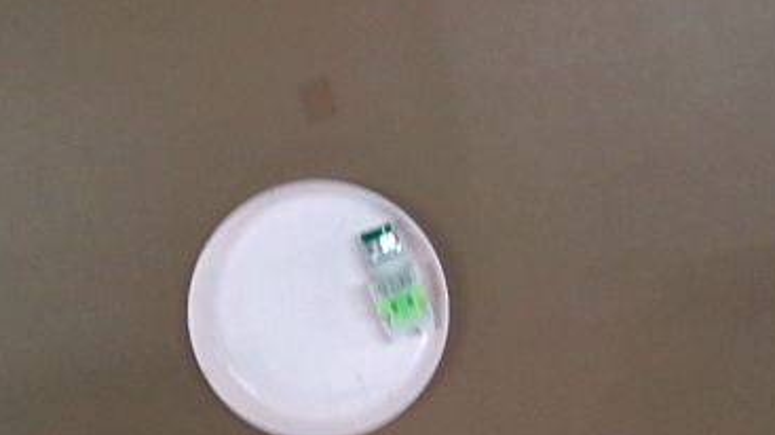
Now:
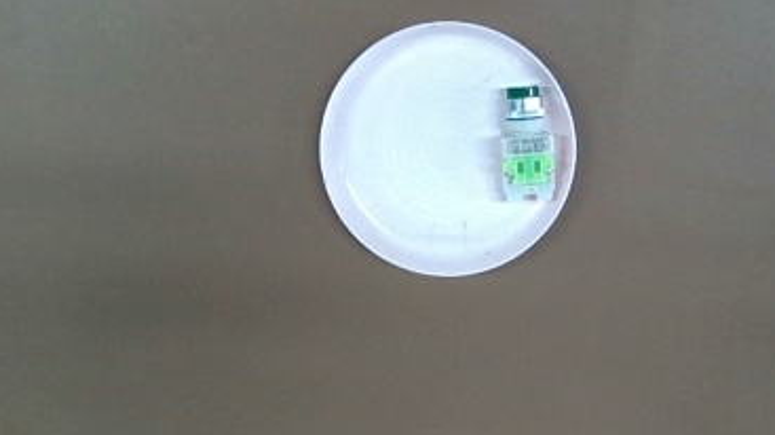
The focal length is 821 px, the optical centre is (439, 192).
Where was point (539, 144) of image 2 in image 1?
[405, 279]
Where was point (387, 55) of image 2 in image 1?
[236, 234]
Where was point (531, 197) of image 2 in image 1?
[414, 331]
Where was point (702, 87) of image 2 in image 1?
[545, 179]
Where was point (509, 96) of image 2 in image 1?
[365, 240]
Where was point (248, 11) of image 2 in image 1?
[86, 230]
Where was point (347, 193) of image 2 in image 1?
[233, 381]
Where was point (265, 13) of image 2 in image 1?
[104, 227]
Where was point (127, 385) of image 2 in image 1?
out of view
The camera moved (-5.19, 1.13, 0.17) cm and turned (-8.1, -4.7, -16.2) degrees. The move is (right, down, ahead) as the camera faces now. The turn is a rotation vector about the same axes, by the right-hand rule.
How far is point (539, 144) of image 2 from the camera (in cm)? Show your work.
Same point in image 1: (405, 279)
Lens distortion: small
Without the rotation = (405, 279) rotated by (8.1, 4.7, 16.2) degrees = (465, 161)
Disparity in x = 465 - 539 = -74 px
Pixels from centre = 465 - 439 = 26 px
Depth = (focal length * move right - pixels from centre * move ahead) / disparity = (821 * (-5.19) - 26 * 0.17) / (-74) = (-4260.99 - 4.42) / (-74) = -4265.41 / (-74) = 57.6 cm
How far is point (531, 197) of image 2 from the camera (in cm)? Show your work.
Same point in image 1: (414, 331)
Lens distortion: small
Without the rotation = (414, 331) rotated by (8.1, 4.7, 16.2) degrees = (459, 212)
Disparity in x = 459 - 531 = -72 px
Pixels from centre = 459 - 439 = 20 px
Depth = (focal length * move right - pixels from centre * move ahead) / disparity = (821 * (-5.19) - 20 * 0.17) / (-72) = (-4260.99 - 3.4) / (-72) = -4264.39 / (-72) = 59.2 cm
